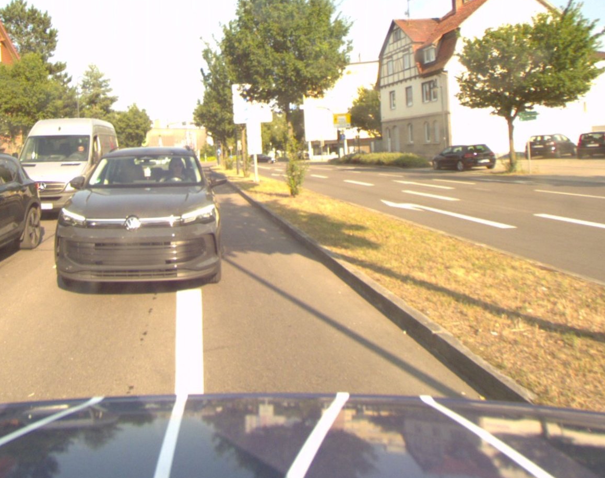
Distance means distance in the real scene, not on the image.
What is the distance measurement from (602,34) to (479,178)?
741 centimetres

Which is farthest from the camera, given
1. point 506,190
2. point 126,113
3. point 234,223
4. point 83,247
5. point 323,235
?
point 126,113

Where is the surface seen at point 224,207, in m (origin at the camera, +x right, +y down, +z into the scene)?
(-2.32, -0.87, 13.85)

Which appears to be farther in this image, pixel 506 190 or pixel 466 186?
pixel 466 186

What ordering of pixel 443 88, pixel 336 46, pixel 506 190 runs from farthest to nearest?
pixel 443 88 → pixel 506 190 → pixel 336 46

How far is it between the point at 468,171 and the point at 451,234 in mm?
20085

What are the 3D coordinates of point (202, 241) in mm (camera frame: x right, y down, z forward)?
(-1033, 41, 4847)

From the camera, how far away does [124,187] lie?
6626 mm

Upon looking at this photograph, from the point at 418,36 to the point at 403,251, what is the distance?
35.4 meters

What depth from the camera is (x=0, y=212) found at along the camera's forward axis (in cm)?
593

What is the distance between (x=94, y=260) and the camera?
4422 millimetres

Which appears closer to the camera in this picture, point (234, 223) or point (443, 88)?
point (234, 223)

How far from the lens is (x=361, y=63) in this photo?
75768 millimetres

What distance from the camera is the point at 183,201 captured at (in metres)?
5.61

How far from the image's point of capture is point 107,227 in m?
4.47

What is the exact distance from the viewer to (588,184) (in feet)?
65.4

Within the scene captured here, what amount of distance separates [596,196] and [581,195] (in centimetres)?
34

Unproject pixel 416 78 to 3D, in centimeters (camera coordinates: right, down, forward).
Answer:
(852, -1259, 3887)

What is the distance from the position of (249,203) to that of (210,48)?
1302 centimetres

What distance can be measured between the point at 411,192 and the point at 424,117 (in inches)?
894

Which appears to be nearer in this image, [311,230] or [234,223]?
[311,230]

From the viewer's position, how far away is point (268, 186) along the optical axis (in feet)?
64.9

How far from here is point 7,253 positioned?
7312mm
